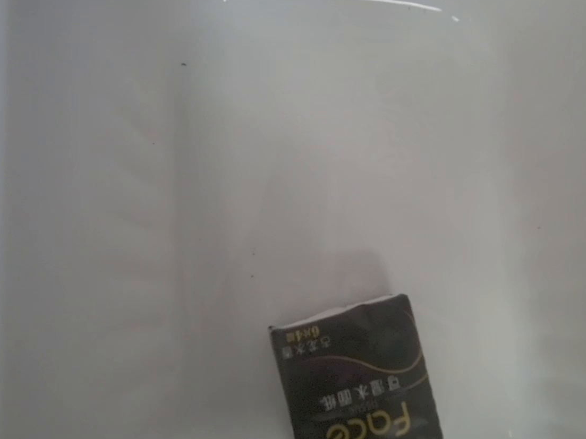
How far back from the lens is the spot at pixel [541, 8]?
~15.5 centimeters

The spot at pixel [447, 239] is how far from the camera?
~14.2 centimeters

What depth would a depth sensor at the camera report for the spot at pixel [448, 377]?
~13.5 centimeters

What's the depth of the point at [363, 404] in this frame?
~12.0 centimeters

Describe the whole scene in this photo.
A dark packet with gold and pale lettering lies near the bottom edge of the view, partly cut off by the frame. It rests on a smooth, glossy white surface that is otherwise almost empty, with a few tiny dark specks.

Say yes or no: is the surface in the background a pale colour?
Yes.

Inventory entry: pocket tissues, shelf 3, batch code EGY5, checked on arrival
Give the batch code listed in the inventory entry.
EGY5

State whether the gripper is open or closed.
Can't tell; no gripper is visible.

